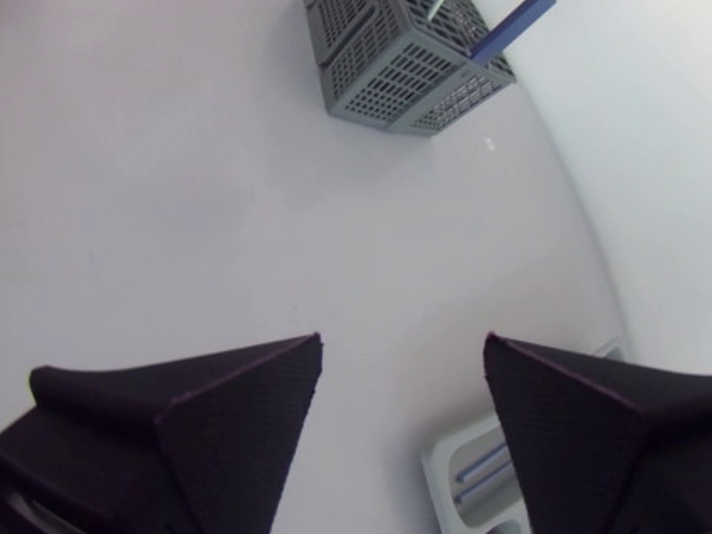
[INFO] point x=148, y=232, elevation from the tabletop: 0.000 m.
